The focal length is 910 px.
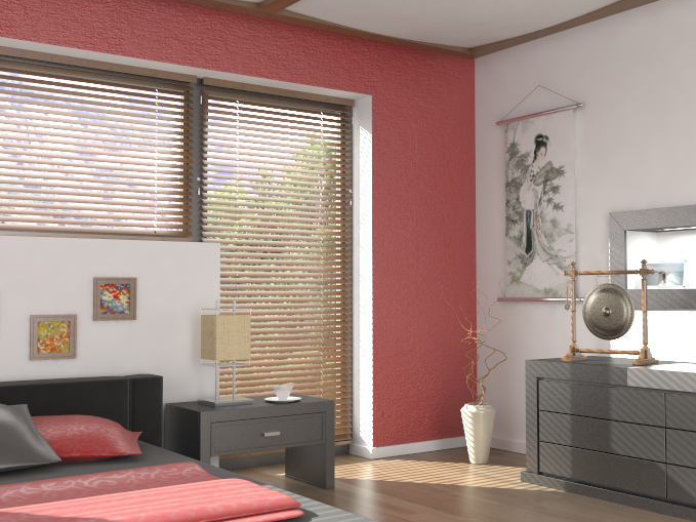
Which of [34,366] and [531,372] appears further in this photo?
[531,372]

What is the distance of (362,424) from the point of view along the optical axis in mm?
5317

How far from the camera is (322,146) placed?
5389 millimetres

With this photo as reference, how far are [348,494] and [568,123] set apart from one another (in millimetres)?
2367

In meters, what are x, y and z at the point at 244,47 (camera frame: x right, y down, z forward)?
(-0.55, -1.13, 4.86)

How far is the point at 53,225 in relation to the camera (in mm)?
4531

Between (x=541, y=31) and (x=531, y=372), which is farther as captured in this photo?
(x=541, y=31)

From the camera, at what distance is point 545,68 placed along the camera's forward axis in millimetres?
5223

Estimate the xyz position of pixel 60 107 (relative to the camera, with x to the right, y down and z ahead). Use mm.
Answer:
(-1385, -745, 4499)

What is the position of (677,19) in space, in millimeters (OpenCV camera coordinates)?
(1654, -1213, 4461)

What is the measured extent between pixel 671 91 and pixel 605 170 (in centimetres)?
56

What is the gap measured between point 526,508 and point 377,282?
175cm

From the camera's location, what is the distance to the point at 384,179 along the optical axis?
5.33 metres

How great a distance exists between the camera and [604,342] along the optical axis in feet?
15.8

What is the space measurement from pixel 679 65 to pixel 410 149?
1654 mm

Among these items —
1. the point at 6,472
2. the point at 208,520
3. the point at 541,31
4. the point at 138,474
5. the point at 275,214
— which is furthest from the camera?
the point at 275,214

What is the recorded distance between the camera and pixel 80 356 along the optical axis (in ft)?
13.9

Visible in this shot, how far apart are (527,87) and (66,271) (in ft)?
9.24

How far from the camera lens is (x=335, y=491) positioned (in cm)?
436

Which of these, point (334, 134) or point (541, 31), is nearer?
point (541, 31)

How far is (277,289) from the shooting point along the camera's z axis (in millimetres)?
5193

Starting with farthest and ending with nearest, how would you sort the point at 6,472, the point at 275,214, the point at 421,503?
the point at 275,214
the point at 421,503
the point at 6,472

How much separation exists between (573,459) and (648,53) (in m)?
2.10
